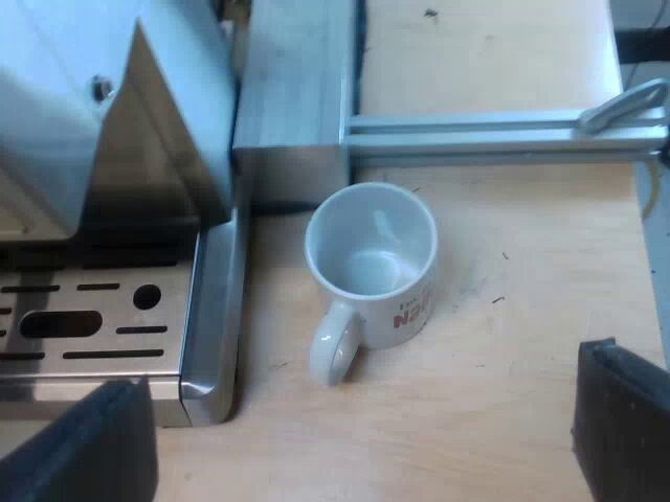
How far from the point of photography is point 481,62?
0.568 m

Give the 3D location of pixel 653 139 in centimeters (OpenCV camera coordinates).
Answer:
(23.1, -9.2, 48.3)

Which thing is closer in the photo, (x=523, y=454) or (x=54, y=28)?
(x=54, y=28)

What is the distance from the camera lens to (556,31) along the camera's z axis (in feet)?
1.887

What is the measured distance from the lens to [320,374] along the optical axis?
15.18 inches

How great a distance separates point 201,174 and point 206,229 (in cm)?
5.5

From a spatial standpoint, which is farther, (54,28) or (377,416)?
(377,416)

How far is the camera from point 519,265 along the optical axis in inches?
18.66

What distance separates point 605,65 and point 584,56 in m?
0.019

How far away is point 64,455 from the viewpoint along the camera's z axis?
0.079 meters

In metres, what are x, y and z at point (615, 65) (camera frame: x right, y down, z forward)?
(0.232, -0.169, 0.553)

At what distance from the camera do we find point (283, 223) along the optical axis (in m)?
0.508

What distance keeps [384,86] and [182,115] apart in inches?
10.02

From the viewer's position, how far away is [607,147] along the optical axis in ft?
1.620

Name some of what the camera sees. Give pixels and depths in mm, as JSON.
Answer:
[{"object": "drip tray", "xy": [209, 314], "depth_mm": 420}, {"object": "empty white mug", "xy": [372, 256], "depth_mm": 462}]

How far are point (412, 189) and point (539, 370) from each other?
6.70 inches

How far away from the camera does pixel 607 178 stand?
50.1 centimetres

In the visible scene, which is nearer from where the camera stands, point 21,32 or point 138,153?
point 21,32
